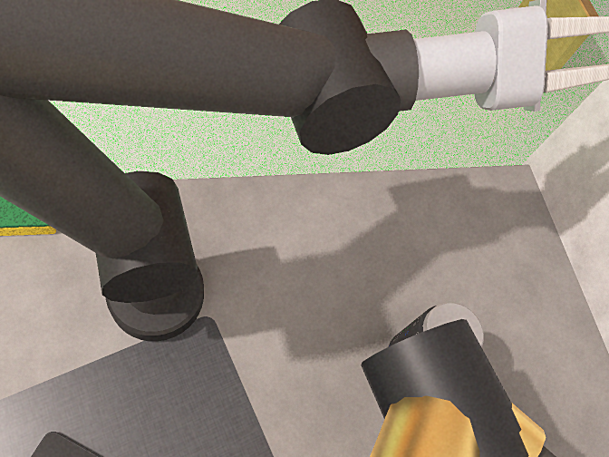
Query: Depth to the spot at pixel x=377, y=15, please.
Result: approximately 194.8 centimeters
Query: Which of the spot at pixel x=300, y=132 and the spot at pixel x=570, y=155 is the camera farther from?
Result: the spot at pixel x=570, y=155
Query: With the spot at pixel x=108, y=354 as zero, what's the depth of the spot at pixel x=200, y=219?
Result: approximately 10.7 centimeters
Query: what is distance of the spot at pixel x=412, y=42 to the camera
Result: approximately 44.1 centimeters
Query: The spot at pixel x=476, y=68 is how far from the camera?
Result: approximately 45.2 centimeters
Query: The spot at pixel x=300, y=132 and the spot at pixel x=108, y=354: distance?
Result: approximately 38.4 centimeters
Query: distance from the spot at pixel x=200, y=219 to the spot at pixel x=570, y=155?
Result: approximately 56.0 centimeters
